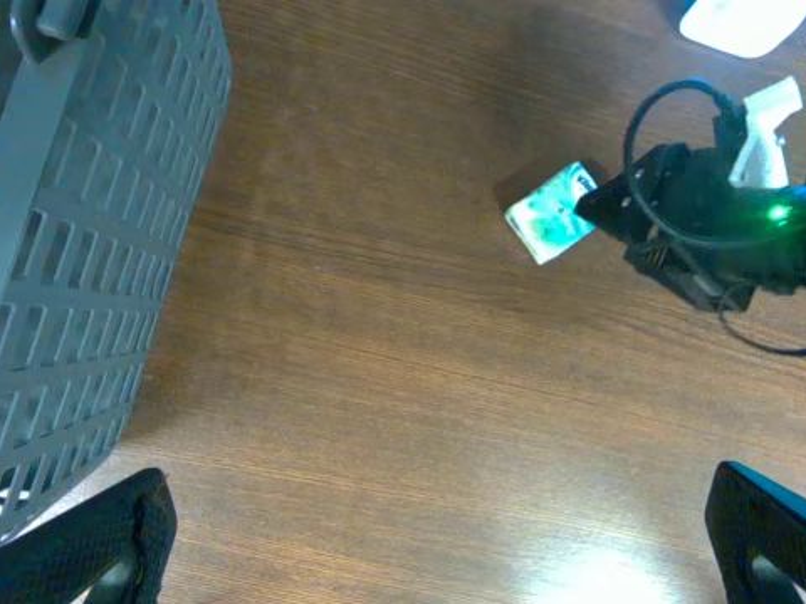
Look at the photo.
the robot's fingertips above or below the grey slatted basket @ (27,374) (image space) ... below
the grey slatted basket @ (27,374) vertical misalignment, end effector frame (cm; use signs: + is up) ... -6.0
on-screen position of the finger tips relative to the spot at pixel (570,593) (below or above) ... above
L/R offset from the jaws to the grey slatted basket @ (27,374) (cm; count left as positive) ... 18.3
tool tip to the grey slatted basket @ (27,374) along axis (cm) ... 12.7
